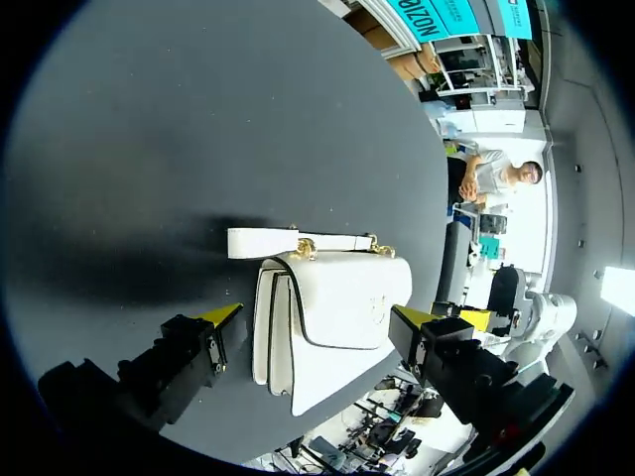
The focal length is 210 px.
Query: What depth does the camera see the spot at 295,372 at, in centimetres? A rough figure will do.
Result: about 12 cm
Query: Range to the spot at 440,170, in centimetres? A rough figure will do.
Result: about 54 cm
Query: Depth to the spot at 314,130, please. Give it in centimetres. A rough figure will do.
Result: about 19 cm
